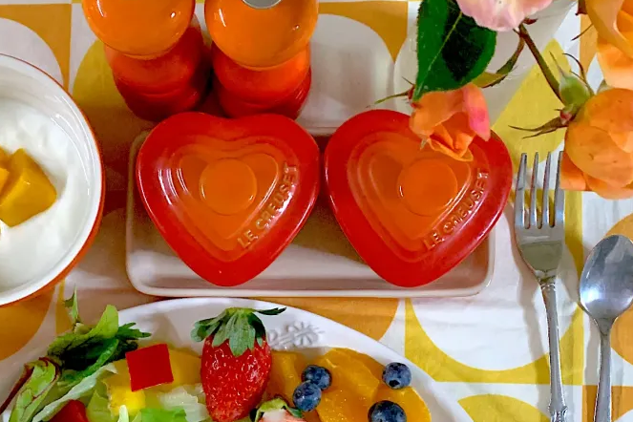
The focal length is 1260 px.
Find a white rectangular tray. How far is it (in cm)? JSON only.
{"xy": [290, 268], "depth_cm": 53.1}
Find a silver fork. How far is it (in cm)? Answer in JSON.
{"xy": [544, 268], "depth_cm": 53.1}
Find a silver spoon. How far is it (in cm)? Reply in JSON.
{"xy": [604, 310], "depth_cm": 53.1}
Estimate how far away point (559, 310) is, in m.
0.537
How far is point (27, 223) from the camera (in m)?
0.514
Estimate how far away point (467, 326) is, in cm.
53.7
